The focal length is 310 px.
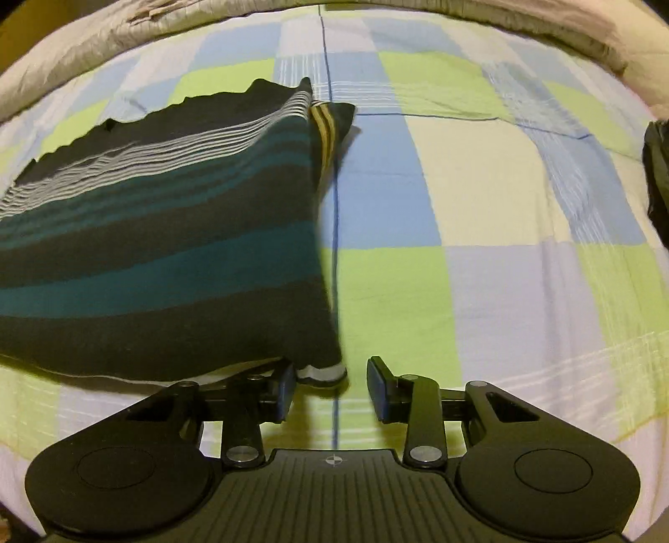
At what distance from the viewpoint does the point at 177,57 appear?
0.360 metres

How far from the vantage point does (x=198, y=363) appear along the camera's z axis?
147mm

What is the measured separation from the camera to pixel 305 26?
0.390 m

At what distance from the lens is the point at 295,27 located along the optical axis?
38.7cm

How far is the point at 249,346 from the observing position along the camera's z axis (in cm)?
14.8

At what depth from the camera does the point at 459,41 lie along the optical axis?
37.4cm

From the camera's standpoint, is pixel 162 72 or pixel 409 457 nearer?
pixel 409 457

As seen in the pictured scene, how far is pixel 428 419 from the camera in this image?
0.070 meters

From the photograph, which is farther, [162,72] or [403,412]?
[162,72]

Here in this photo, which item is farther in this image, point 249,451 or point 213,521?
point 249,451

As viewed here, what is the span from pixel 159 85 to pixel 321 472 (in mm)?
502

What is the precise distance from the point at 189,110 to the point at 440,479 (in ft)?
1.175

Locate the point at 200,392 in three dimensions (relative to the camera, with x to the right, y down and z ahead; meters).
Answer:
(-0.043, 0.032, 0.087)

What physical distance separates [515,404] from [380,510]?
5.2 cm

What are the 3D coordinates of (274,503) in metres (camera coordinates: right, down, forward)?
(-0.011, 0.035, 0.042)

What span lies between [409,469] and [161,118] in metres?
0.370

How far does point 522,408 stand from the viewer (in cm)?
6.9

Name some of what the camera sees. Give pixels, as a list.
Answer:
- bedspread (481,251)
